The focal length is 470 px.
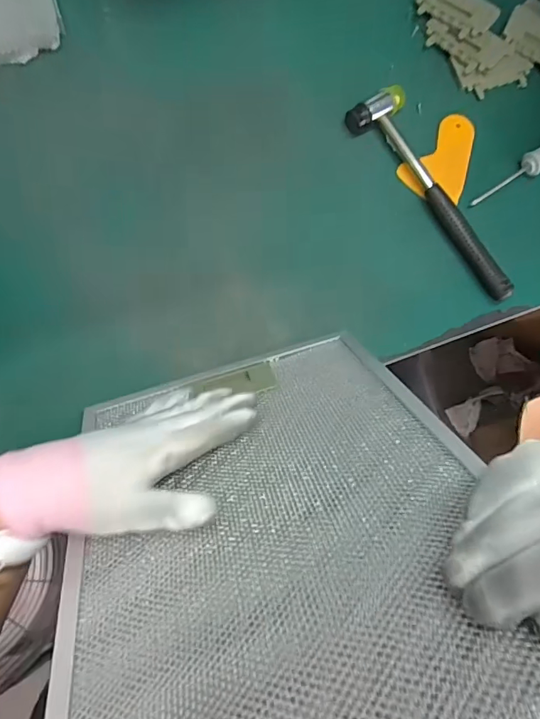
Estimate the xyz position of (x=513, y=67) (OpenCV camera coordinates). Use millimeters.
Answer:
(258, -310, 496)

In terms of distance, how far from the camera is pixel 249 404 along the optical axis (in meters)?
0.378

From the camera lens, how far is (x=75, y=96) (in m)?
0.464

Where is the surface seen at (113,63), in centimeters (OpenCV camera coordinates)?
(-15.8, -30.0, 47.5)

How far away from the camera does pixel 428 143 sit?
0.489 metres

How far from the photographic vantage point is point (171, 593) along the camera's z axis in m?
0.279

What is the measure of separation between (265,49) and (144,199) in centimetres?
21.1

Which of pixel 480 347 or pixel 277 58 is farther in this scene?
pixel 480 347

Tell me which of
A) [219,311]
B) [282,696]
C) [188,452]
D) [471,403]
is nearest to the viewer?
[282,696]

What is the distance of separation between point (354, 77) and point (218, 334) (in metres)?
0.313

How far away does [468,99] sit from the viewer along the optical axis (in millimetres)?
498

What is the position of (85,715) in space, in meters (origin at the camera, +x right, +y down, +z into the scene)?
(-0.090, 0.173, 0.227)

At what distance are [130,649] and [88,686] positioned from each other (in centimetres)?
2.5

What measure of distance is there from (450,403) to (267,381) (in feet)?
3.250

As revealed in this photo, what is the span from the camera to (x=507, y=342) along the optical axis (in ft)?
3.787

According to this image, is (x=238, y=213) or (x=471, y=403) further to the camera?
(x=471, y=403)

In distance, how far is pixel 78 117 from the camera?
1.509ft

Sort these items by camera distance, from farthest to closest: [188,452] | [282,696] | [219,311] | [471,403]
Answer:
[471,403]
[219,311]
[188,452]
[282,696]

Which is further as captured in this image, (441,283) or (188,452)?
(441,283)

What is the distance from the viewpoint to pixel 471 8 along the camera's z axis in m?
0.492

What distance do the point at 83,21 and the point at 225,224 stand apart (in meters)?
0.256

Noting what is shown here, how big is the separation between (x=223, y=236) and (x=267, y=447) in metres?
0.225

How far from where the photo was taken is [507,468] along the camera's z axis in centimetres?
21.4
